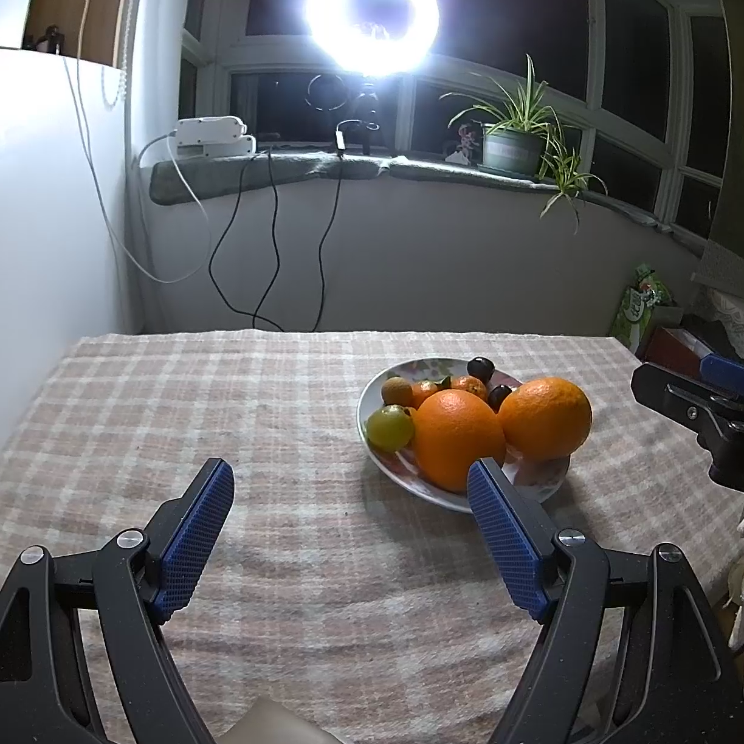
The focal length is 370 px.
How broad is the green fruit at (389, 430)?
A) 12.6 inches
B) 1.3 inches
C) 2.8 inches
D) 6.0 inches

B

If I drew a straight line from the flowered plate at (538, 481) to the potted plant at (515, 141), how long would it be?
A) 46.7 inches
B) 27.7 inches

B

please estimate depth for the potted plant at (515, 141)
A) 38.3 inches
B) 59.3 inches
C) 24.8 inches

C

